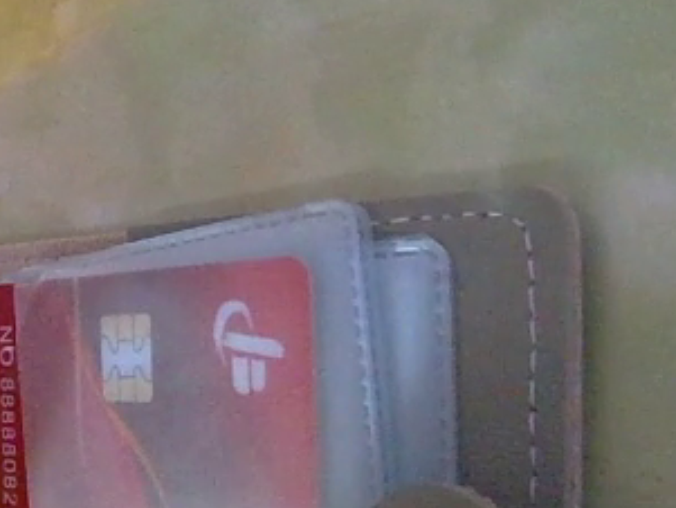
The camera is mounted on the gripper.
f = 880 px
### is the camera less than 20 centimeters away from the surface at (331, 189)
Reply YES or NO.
YES

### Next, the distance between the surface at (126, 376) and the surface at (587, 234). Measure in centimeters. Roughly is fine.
6 centimeters

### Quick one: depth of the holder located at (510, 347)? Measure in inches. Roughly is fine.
3 inches

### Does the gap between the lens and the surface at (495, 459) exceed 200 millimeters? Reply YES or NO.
NO

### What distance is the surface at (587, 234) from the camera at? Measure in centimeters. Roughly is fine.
9 centimeters

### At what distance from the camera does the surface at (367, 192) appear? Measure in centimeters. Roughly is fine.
10 centimeters

